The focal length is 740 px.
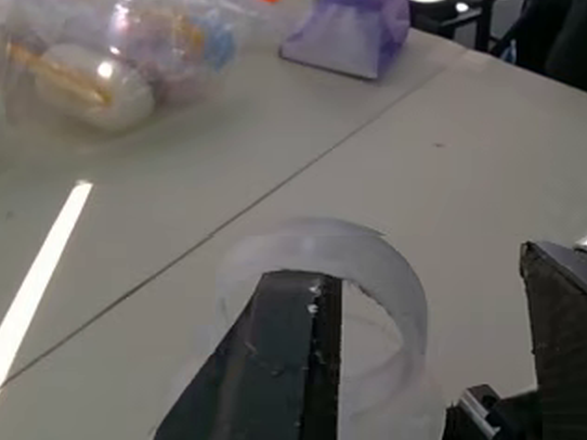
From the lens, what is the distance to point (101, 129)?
1.814 feet

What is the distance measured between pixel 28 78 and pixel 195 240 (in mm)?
173

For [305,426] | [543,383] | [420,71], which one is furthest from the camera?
[420,71]

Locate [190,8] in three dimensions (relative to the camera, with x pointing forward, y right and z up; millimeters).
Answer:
(584, -80, 167)

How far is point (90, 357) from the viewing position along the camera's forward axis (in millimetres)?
386

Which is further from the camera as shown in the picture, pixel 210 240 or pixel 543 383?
pixel 210 240

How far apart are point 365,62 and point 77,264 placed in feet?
1.091

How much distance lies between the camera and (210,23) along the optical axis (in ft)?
1.917

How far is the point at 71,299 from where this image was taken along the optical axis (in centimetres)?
41.8

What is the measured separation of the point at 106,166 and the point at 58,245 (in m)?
0.088

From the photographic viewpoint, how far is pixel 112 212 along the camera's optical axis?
0.483 metres

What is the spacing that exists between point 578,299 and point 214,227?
0.409 meters

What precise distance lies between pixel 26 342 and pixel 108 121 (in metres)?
0.190

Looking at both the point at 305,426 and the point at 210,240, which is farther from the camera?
the point at 210,240

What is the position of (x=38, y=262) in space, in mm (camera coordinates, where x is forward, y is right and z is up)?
(441, -147, -25)

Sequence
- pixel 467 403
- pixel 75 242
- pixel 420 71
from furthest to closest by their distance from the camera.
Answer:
pixel 420 71 → pixel 75 242 → pixel 467 403

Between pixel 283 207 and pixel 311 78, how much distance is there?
0.664 ft

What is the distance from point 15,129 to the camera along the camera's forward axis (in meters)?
0.515

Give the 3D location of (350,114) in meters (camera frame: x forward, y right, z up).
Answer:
(0.623, 0.049, 0.090)

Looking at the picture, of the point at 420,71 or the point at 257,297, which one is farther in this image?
the point at 420,71

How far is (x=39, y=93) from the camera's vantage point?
0.524m

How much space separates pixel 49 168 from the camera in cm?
51.5

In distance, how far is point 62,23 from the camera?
540mm
